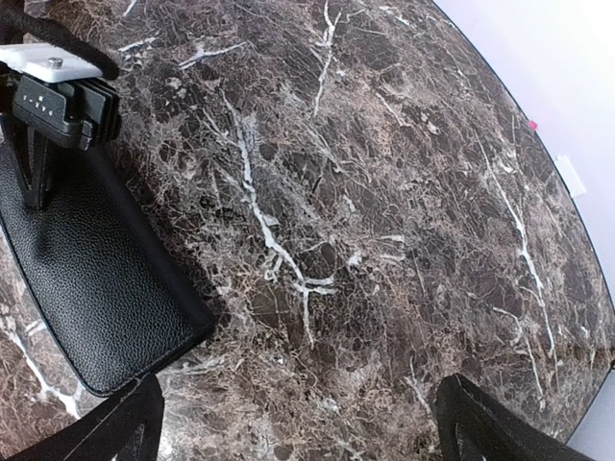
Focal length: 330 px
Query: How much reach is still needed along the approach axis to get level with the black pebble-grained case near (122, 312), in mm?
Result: 88
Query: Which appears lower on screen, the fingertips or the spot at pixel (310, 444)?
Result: the spot at pixel (310, 444)
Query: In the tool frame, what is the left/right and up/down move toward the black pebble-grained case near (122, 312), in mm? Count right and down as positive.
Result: [-117, 44]
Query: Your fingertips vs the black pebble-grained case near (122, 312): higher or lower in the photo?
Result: lower
